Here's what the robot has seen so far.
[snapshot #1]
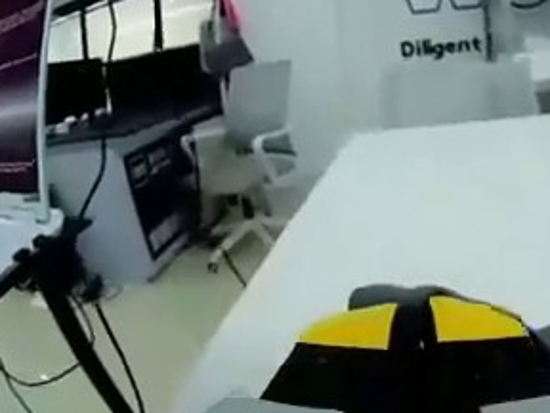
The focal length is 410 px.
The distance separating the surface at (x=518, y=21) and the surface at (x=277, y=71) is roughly 1.6m.
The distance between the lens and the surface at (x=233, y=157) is 2.2m.
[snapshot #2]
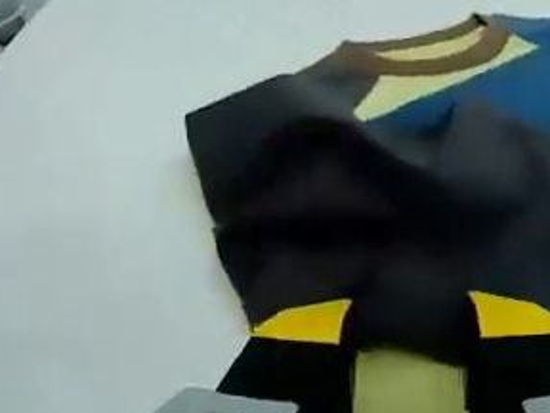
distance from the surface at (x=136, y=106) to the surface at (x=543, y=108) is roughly 0.3m
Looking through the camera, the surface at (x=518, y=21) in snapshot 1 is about 2.1m away.
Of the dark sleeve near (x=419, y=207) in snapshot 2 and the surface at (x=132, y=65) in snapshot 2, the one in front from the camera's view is the dark sleeve near (x=419, y=207) in snapshot 2.
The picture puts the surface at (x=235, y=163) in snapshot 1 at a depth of 2.2m.
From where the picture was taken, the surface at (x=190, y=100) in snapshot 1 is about 2.7m away.
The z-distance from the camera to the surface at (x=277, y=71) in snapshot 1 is 2.1m.
